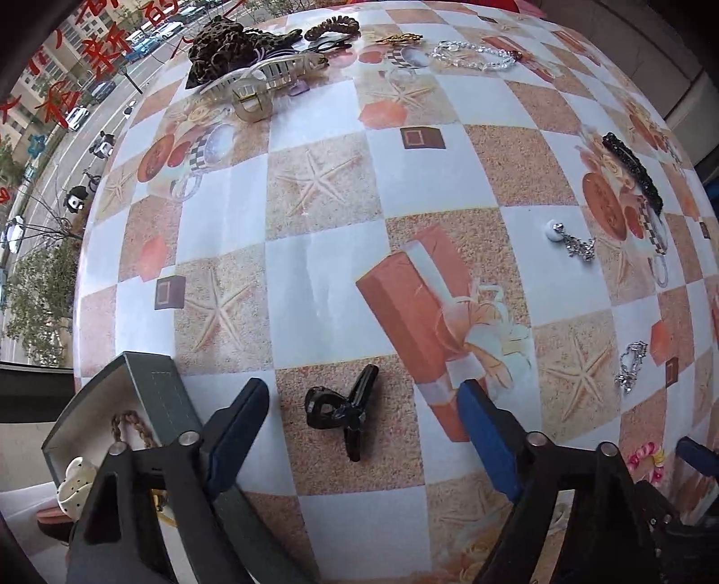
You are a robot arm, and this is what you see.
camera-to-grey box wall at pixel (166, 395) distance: 4.2 in
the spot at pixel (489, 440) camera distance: 3.0 in
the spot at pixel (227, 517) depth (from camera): 3.5 in
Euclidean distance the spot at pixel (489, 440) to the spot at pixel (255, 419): 3.4 in
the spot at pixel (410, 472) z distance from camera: 4.4 in
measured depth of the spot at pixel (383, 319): 5.0 in
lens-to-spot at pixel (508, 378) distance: 4.6 in
